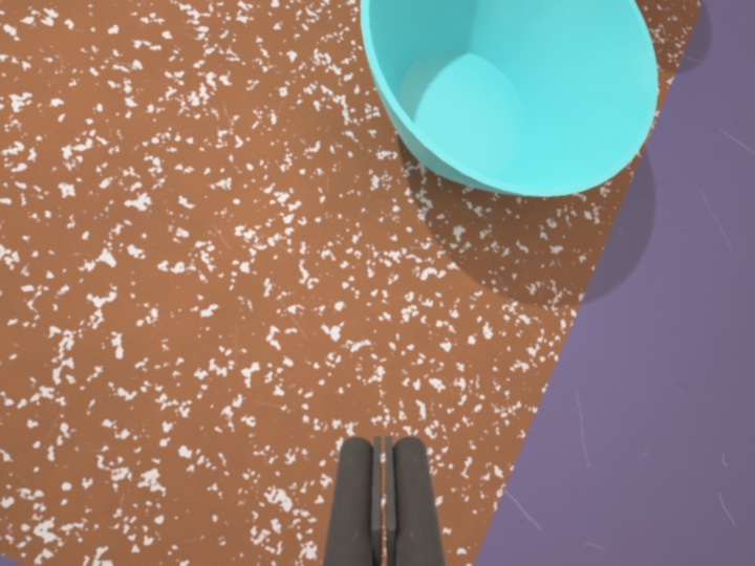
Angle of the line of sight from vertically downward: 18 degrees
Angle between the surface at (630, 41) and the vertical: 20 degrees
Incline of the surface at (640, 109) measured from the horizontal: 70 degrees
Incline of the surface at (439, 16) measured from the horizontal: 61 degrees
